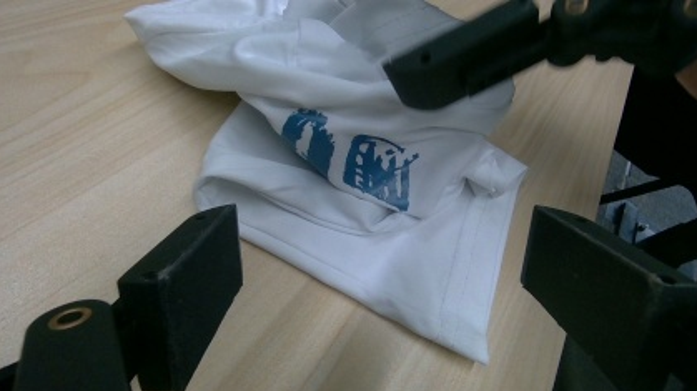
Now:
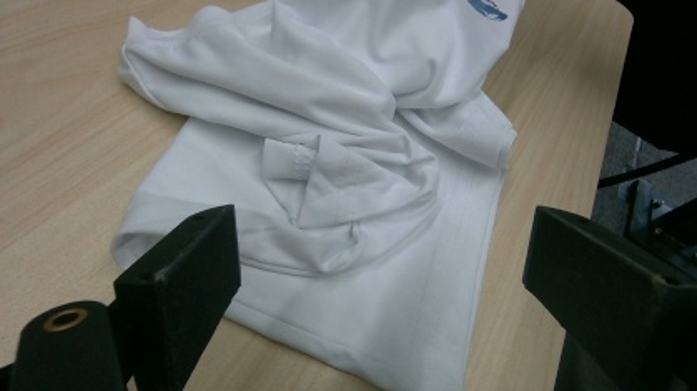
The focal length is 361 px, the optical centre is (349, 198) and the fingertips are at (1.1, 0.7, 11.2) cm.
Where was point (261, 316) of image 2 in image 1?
[318, 263]
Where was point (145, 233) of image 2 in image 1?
[224, 178]
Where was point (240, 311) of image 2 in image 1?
[299, 257]
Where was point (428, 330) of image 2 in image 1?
[457, 290]
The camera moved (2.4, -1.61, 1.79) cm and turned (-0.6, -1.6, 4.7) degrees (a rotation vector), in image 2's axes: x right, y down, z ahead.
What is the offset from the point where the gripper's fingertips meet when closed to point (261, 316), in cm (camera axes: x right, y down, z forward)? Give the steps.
Same point in image 1: (318, 263)
Lens distortion: small
With the camera's turn undone = (318, 263) rotated by (0.6, 1.6, -4.7) degrees = (333, 261)
Shift in x = 333 - 261 = 72 px
Pixels from centre = 333 - 349 = -16 px
Depth = (focal length * move right - pixels from centre * move ahead) / shift = (361 * 2.4 - (-16) * 1.79) / 72 = (866.4 - (-28.64)) / 72 = 895.04 / 72 = 12.4 cm
Right of the camera = (x - centre x) * depth / focal length = (261 - 349) * 12.4 / 361 = -3.0 cm
Down from the camera = (y - centre y) * depth / focal length = (316 - 198) * 12.4 / 361 = 4.1 cm
Offset = (right, down, depth) - fingertips = (-3.0, 4.1, 12.4) - (1.1, 0.7, 11.2) = (-4.1, 3.4, 1.2) cm
Is that point where the fingertips would close? no
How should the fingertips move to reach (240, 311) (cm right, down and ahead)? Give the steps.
Same point in image 1: (299, 257)
Lens distortion: small
With the camera's turn undone = (299, 257) rotated by (0.6, 1.6, -4.7) degrees = (314, 256)
Shift in x = 314 - 240 = 74 px
Pixels from centre = 314 - 349 = -35 px
Depth = (focal length * move right - pixels from centre * move ahead) / shift = (361 * 2.4 - (-35) * 1.79) / 74 = (866.4 - (-62.65)) / 74 = 929.05 / 74 = 12.6 cm
Right of the camera = (x - centre x) * depth / focal length = (240 - 349) * 12.6 / 361 = -3.8 cm
Down from the camera = (y - centre y) * depth / focal length = (311 - 198) * 12.6 / 361 = 3.9 cm
Offset = (right, down, depth) - fingertips = (-3.8, 3.9, 12.6) - (1.1, 0.7, 11.2) = (-4.9, 3.2, 1.4) cm
Is that point where the fingertips would close? no
